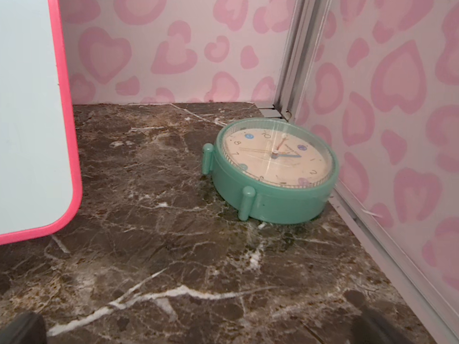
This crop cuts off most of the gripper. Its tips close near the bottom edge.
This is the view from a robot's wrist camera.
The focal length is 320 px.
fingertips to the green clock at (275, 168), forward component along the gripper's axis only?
0.201 metres
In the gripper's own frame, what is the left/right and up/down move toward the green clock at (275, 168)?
0.076 metres right; 0.061 metres down
